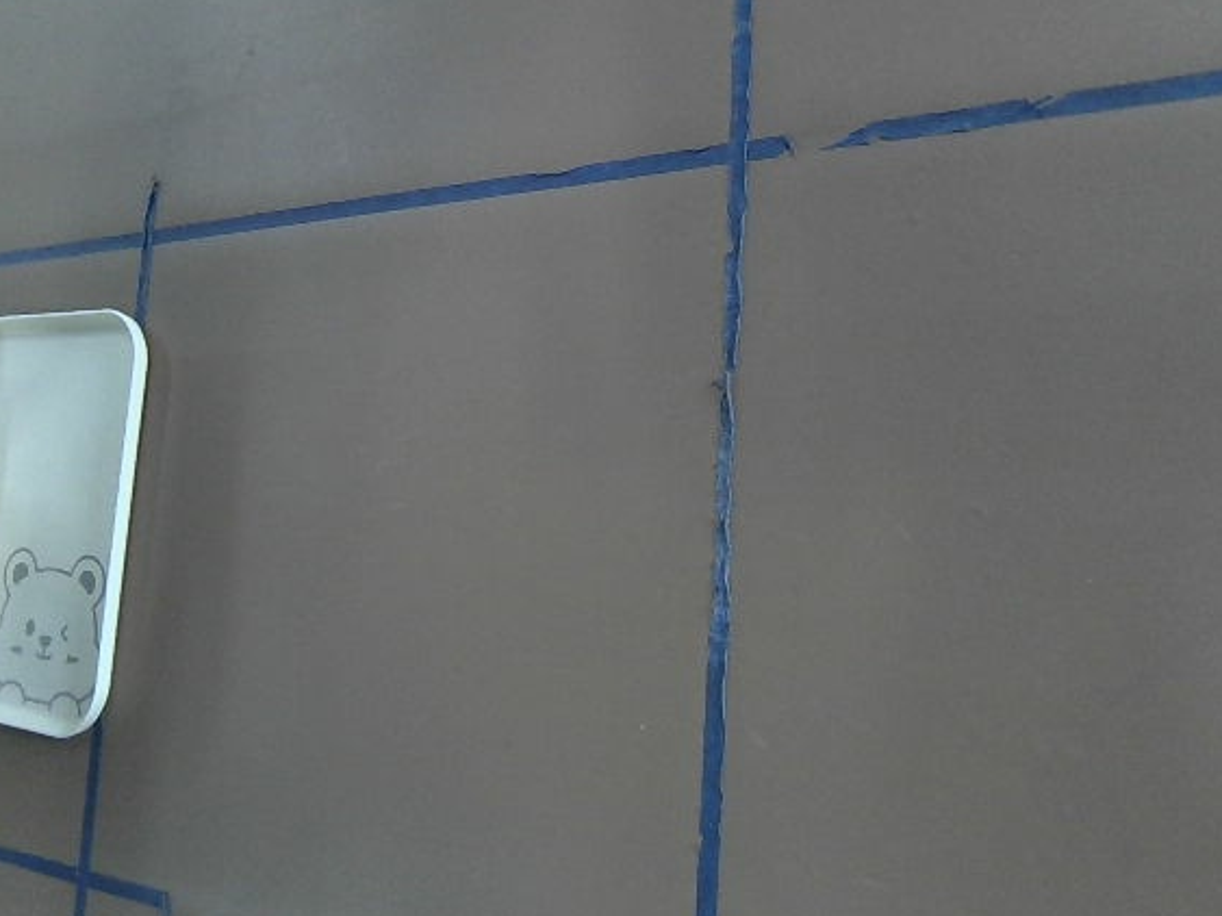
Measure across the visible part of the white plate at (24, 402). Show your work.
Real span ≈ 27.2 cm
Edges: (29, 315), (29, 728)
Apparent span = 728 − 315 = 413 px
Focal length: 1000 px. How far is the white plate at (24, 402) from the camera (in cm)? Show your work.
Depth = focal length × real span / apparent span = 1000 × 27.2 / 413 = 65.9 cm
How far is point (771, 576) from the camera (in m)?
0.436
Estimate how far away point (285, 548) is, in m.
0.563
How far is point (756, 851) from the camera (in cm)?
42.5
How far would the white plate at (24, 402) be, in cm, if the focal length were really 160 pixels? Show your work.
Depth = focal length × real span / apparent span = 160 × 27.2 / 413 = 10.5 cm
